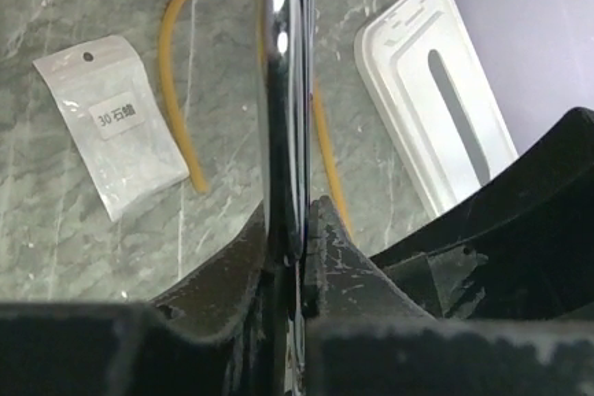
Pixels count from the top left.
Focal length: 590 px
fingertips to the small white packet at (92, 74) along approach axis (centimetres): 15.1
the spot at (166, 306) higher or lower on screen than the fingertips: lower
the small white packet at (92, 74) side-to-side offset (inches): left by 4.9
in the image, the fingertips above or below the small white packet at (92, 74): below
